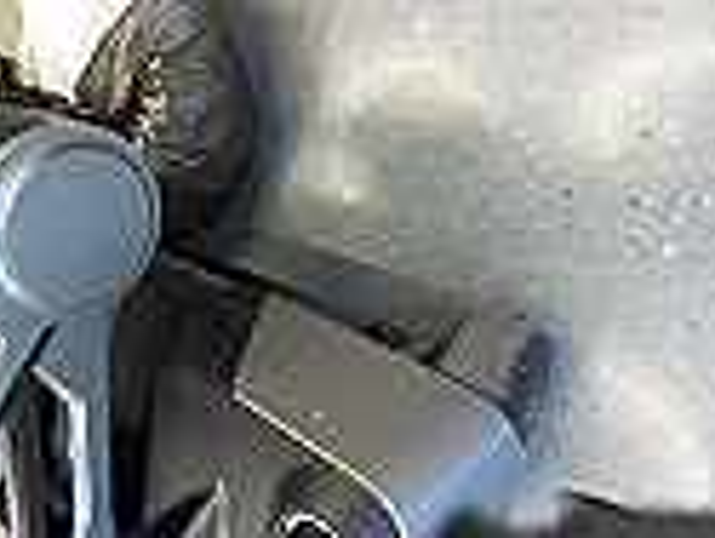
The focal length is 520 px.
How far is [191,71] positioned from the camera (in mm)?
506

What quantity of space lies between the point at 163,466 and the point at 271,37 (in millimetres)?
446

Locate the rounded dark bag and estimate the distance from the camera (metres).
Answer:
[185,128], 0.532 metres

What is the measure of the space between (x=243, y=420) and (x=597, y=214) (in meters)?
0.318

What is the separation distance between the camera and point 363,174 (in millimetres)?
542

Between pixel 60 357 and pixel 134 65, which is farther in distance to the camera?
pixel 134 65

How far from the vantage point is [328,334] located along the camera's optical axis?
15.48 inches

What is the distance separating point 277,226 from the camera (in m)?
0.624

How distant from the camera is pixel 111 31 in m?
0.473

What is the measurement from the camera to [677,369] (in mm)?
426

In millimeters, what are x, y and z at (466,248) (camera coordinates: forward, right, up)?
(499, 102, 19)

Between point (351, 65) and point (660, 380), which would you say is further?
point (351, 65)

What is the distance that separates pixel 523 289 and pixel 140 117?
41.1 cm

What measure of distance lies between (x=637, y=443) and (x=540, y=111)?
29.2 centimetres

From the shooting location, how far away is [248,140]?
59.2 cm

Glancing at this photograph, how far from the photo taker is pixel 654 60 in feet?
1.269

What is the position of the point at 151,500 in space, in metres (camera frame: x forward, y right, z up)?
(0.406, -0.166, -0.188)

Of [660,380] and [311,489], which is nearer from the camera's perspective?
[311,489]
